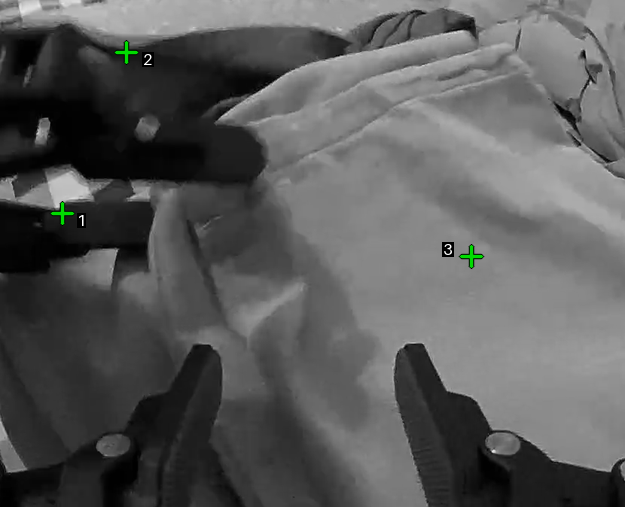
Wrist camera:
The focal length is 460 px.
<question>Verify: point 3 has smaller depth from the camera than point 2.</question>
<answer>yep</answer>
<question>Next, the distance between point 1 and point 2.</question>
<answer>I get 14.7 centimetres.</answer>
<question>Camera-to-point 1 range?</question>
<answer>It's about 15.9 centimetres away.</answer>
